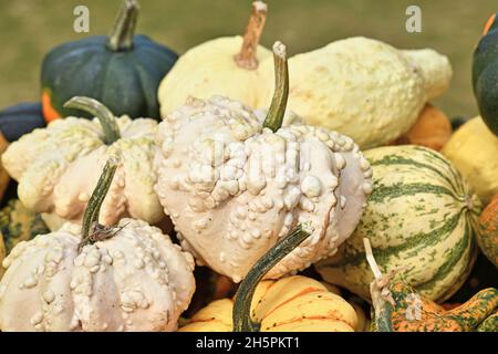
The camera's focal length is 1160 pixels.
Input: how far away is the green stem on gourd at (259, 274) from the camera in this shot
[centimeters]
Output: I'd estimate 52.3 cm.
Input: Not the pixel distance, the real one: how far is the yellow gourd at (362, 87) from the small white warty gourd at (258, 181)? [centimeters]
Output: Estimated: 14.4 cm.
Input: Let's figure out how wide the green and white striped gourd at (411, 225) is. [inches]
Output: Just about 3.3 in.
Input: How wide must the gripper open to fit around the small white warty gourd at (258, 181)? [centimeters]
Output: Maybe 10.0 cm.
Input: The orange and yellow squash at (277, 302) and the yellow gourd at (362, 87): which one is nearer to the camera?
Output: The orange and yellow squash is closer.
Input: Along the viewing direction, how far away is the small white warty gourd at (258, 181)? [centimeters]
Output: Somewhere near 53.2 cm.
